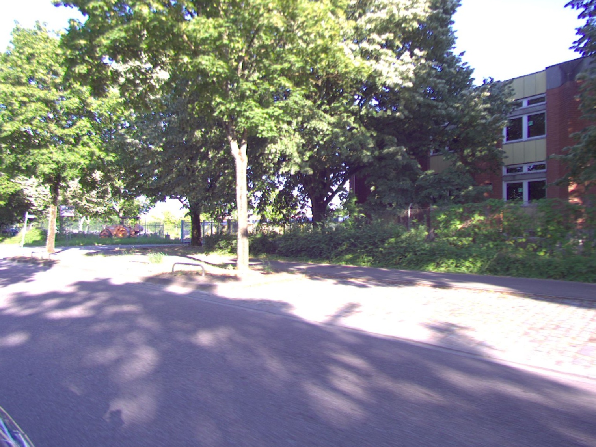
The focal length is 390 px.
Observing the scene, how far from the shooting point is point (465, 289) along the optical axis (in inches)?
364

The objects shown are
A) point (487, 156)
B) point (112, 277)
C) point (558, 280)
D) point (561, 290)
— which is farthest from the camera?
point (487, 156)

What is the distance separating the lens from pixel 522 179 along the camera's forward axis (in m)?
21.8

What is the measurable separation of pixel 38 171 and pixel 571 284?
24651mm

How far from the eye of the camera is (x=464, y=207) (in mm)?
13834

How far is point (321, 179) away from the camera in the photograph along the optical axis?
18.8 metres

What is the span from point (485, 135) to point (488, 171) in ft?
13.5

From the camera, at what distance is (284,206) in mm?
26095

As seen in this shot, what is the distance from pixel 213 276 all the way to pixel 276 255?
7.61 meters

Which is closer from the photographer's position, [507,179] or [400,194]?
[400,194]

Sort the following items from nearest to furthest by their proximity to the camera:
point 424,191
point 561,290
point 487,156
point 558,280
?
1. point 561,290
2. point 558,280
3. point 424,191
4. point 487,156

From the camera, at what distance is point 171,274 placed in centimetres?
1148

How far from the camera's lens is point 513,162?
72.4 feet

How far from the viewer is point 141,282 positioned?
1174 centimetres

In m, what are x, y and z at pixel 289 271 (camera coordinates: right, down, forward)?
(-0.25, 1.52, 12.83)

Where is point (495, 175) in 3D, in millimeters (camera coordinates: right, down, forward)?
(11482, -2714, 22545)

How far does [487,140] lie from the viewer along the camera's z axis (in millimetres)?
17438

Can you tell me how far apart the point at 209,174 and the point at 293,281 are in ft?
25.9

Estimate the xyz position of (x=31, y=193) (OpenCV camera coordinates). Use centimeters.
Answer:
(-2823, -307, 4248)

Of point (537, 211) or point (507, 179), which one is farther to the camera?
point (507, 179)

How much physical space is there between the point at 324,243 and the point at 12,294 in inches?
398

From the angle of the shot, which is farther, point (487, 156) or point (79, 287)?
point (487, 156)

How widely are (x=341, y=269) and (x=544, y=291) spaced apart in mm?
6149
